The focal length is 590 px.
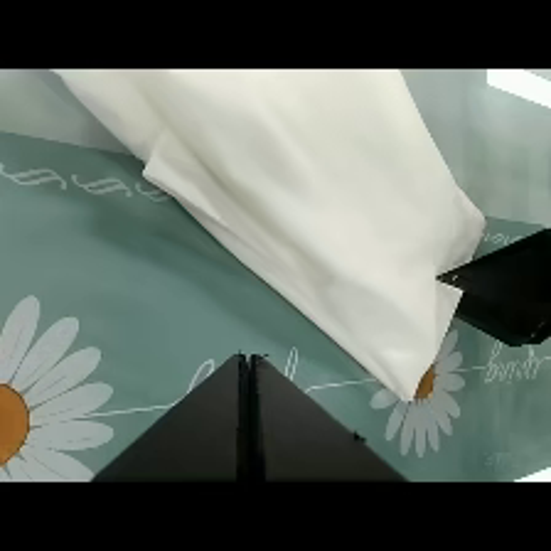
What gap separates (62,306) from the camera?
0.280 m

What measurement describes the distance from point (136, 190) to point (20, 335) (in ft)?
0.311

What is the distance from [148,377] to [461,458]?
0.958ft

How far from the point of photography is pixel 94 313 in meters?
0.290

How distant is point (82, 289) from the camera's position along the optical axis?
287mm

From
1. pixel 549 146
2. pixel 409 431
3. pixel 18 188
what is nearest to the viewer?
pixel 18 188

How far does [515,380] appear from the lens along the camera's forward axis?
0.536 m

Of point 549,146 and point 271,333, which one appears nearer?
point 271,333

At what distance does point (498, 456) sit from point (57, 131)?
43.7 centimetres

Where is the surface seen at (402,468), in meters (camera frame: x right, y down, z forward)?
(0.105, 0.133, 0.428)

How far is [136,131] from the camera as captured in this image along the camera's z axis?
0.306m

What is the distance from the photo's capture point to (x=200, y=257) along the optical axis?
33.2 centimetres

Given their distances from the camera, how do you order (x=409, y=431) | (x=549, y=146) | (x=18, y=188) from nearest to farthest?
(x=18, y=188), (x=409, y=431), (x=549, y=146)

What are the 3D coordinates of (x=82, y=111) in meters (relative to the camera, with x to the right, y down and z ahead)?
(-0.087, -0.086, 0.294)

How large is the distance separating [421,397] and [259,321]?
0.548 ft

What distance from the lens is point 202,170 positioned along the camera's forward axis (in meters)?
0.327

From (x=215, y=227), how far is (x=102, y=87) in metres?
0.095

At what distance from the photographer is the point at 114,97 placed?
0.300 metres

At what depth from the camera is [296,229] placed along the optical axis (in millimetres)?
345

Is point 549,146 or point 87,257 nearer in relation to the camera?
point 87,257

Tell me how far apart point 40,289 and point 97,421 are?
0.229 feet

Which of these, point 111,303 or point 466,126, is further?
point 466,126

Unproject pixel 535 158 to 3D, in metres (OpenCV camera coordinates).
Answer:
(0.277, -0.126, 0.589)
